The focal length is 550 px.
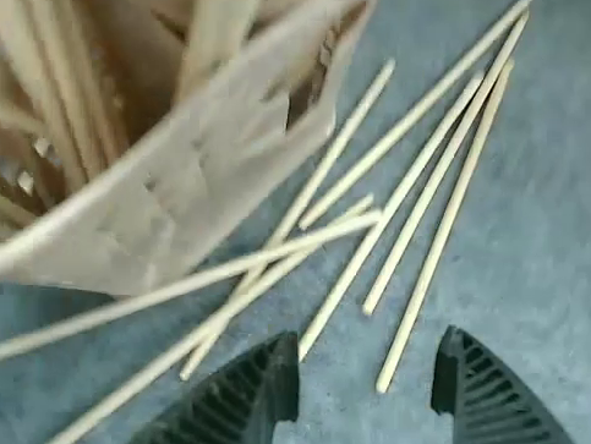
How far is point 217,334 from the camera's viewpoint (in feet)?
0.844

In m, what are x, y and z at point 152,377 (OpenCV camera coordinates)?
(-0.064, 0.070, 0.252)

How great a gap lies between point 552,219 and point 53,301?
250 millimetres

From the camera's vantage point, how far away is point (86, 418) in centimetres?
24.5

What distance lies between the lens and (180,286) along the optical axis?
262mm

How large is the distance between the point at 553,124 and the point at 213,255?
0.199m

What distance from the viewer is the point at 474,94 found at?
0.992ft

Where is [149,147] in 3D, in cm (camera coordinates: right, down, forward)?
(-3.5, -1.8, 13.6)

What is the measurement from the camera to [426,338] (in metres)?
0.266

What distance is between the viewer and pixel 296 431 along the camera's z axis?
253 millimetres

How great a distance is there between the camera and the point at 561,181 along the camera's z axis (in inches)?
11.47

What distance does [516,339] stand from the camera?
268 millimetres

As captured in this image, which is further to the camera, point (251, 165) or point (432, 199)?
point (432, 199)

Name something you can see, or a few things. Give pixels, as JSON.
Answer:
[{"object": "basket", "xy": [169, 193]}]

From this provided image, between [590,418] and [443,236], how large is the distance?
11.5cm

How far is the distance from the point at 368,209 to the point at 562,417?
14.0 cm
